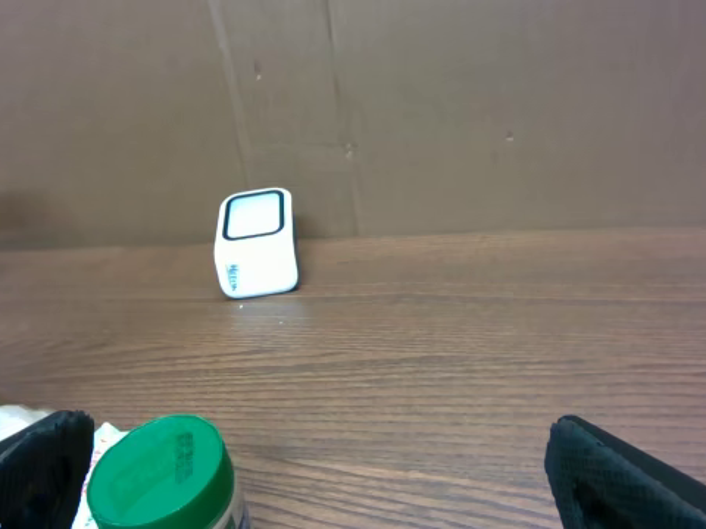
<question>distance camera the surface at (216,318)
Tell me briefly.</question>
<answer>The camera is 50.7 cm from the surface at (216,318).</answer>
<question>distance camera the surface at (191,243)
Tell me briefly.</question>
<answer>The camera is 73.3 cm from the surface at (191,243).</answer>
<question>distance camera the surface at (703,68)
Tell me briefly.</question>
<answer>The camera is 49.2 cm from the surface at (703,68).</answer>
